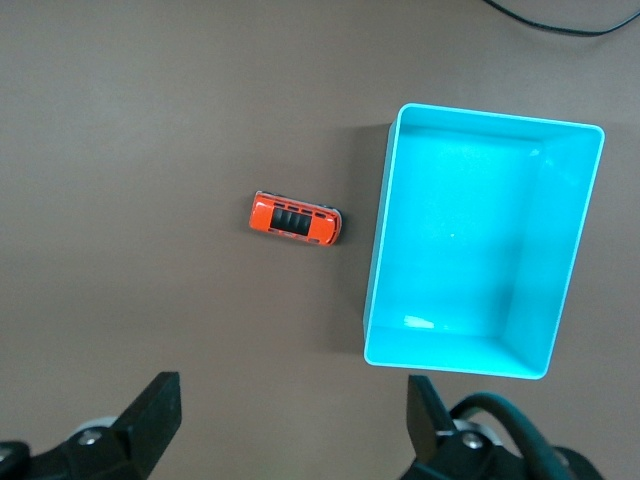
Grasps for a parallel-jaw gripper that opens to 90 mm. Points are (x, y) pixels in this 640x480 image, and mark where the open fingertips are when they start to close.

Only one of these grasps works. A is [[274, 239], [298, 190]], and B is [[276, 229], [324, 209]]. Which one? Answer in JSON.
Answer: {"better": "A", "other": "too_narrow"}

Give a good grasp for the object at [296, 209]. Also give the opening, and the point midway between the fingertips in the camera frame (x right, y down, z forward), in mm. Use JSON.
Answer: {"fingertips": [[291, 241], [302, 194]], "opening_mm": 68, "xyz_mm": [-35, -32, 532]}

